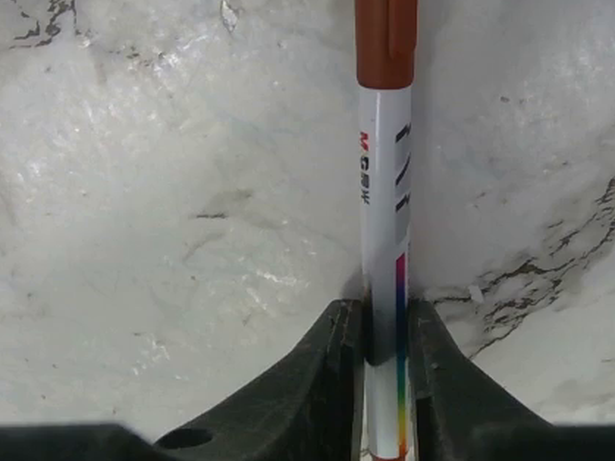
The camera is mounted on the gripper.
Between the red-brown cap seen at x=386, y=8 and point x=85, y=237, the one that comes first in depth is the red-brown cap seen at x=386, y=8.
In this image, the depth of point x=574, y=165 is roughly 128 millimetres.
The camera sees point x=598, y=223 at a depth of 133 millimetres.
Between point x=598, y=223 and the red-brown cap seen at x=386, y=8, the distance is 66 millimetres.
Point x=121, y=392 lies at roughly 173 millimetres from the camera.
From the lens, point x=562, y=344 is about 147 millimetres away.
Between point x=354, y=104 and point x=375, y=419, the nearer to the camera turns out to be point x=354, y=104.
